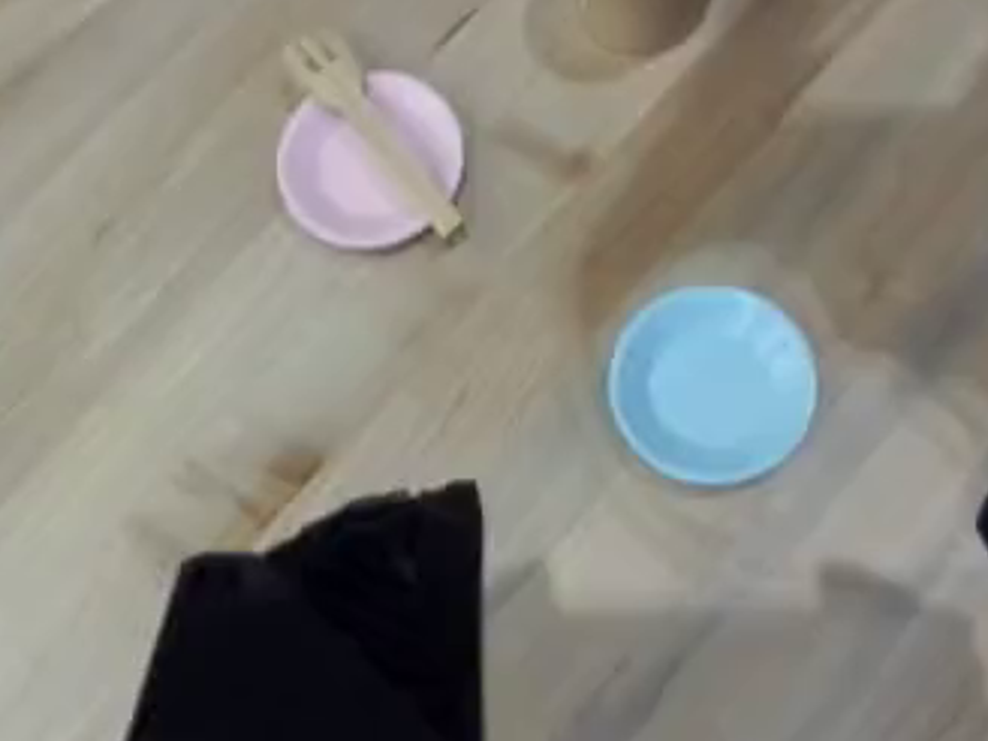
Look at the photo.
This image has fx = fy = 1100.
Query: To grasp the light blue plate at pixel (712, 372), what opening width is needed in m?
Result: 0.079 meters.
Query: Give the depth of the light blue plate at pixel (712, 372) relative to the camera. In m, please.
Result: 0.431 meters.
